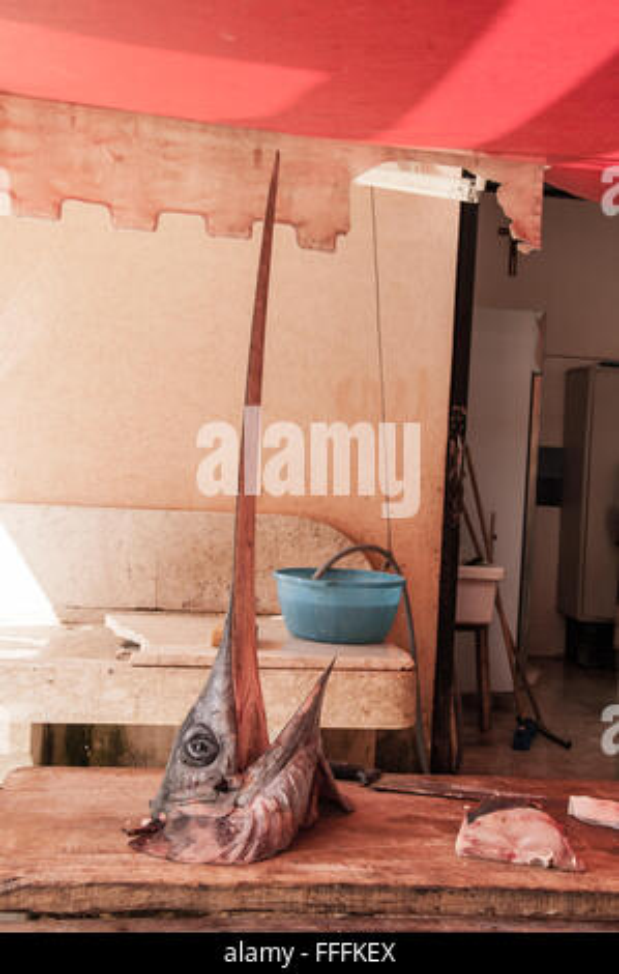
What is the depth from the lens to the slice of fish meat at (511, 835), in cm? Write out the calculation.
Opposite edges: (455, 842), (580, 862)
Real size across the view ≈ 22.1 cm
Apparent size = √((580 - 455)² + (862 - 842)²) = 127 px
Focal length ≈ 930 px
Depth = focal length · real size / apparent size = 930 · 22.1 / 127 = 161.8 cm
